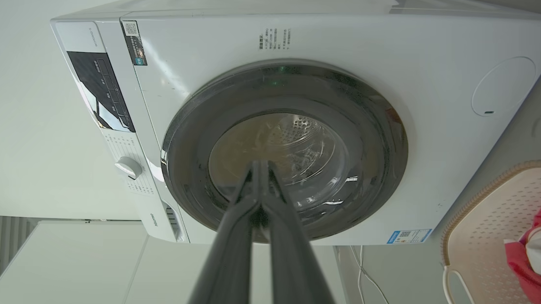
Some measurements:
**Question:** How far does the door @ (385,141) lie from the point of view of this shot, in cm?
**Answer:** approximately 44.5 cm

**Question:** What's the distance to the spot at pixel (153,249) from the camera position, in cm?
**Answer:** approximately 134.4 cm

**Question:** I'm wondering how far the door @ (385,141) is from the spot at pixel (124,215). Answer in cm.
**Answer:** approximately 162.8 cm

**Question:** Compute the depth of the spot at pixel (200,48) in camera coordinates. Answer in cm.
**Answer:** approximately 36.6 cm

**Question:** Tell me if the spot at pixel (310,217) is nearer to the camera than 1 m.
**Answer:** yes

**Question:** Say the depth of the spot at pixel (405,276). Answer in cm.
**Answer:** approximately 88.5 cm

